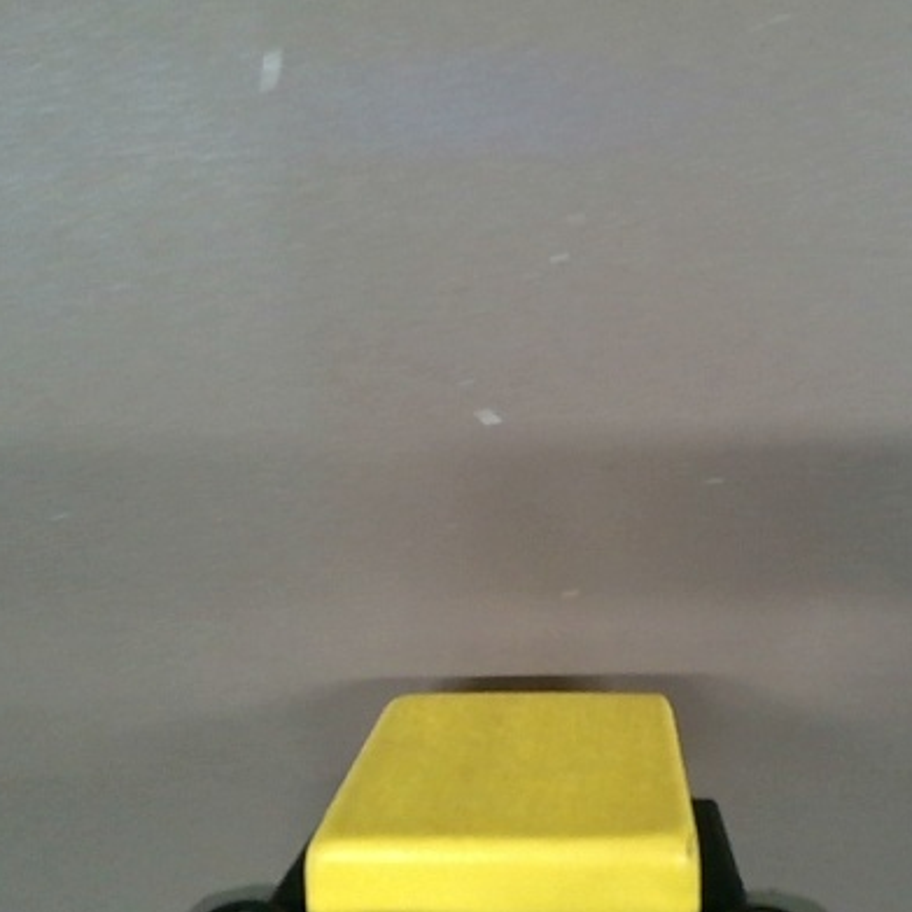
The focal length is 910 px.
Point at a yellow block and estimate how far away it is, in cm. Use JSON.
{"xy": [504, 850], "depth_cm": 11.5}
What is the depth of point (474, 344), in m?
0.161
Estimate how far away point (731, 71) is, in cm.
15.2
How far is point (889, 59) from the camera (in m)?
0.152
